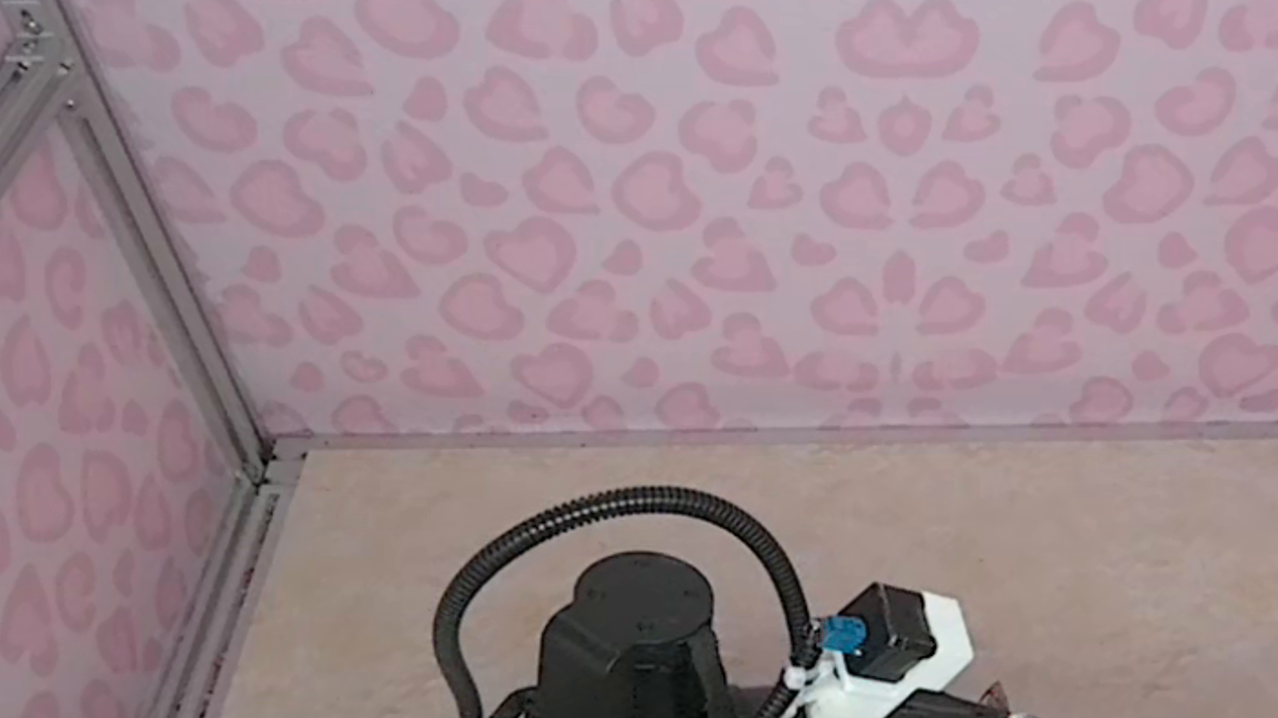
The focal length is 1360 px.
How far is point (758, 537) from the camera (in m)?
0.513
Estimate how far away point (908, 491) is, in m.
1.188
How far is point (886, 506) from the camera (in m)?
1.186
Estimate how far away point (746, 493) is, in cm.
118.9
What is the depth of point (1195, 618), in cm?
110.4
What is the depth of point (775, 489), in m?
1.191
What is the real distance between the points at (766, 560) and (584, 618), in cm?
7.7
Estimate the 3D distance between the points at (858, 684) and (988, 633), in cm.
54.6
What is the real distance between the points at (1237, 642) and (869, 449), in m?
0.358
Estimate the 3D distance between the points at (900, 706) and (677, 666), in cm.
9.7
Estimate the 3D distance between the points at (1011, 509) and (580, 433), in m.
0.402
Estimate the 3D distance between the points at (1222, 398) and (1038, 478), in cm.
19.4
